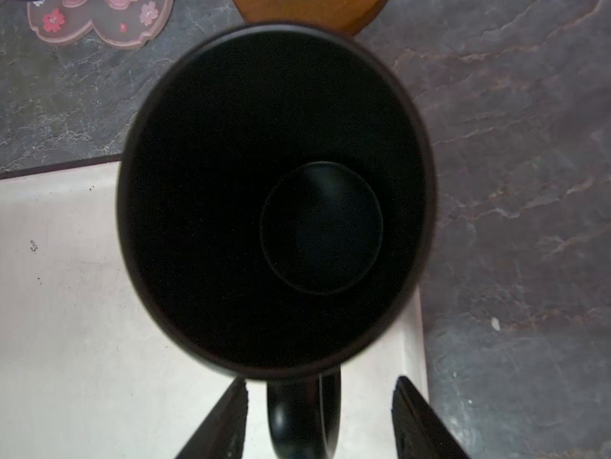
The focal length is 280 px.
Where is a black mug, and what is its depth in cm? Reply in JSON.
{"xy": [277, 187], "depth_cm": 16.0}
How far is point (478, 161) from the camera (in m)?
0.154
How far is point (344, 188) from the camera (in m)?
0.155
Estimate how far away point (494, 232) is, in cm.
15.0
